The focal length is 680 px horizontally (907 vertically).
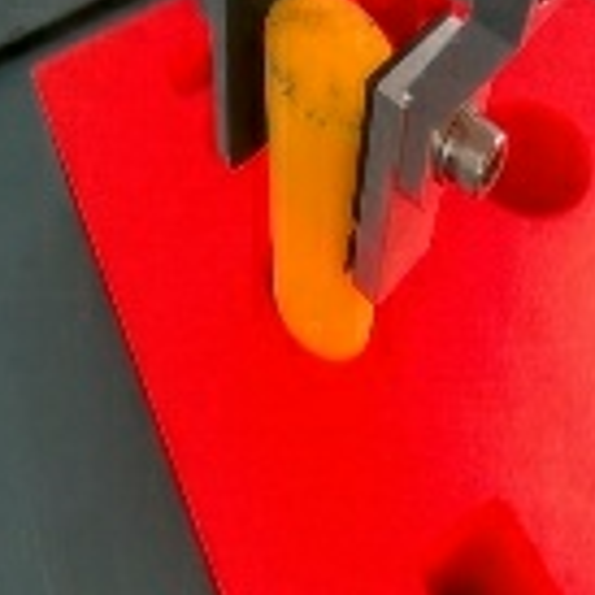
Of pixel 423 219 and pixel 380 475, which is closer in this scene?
pixel 423 219

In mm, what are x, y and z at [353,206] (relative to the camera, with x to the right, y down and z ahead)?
(11, -13, 134)

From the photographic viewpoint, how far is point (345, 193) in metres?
0.134

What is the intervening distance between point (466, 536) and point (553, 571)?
19 millimetres

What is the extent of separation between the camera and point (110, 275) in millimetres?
183

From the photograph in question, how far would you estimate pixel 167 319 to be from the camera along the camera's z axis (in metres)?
0.176

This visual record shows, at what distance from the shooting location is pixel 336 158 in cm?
12.8

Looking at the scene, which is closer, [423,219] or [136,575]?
[423,219]

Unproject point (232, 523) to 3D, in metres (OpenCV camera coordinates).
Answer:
(-0.015, 0.038, 0.150)

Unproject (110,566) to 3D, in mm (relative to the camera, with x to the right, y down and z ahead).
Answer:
(-55, 60, 197)

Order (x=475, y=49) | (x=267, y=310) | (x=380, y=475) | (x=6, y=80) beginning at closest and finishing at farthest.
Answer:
(x=475, y=49), (x=380, y=475), (x=267, y=310), (x=6, y=80)

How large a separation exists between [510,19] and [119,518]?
15.6cm

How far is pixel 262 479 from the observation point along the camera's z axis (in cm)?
15.4

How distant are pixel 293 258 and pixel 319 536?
46mm

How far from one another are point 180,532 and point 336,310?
8.0cm

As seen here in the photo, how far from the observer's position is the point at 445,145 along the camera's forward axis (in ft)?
0.360

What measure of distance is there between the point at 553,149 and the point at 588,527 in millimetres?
96

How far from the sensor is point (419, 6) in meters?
0.243

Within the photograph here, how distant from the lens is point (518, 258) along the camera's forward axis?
181mm

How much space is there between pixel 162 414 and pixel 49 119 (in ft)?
0.304

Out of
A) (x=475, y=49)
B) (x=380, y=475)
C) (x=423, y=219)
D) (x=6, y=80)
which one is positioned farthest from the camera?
(x=6, y=80)

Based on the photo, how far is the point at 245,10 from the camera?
0.436 feet
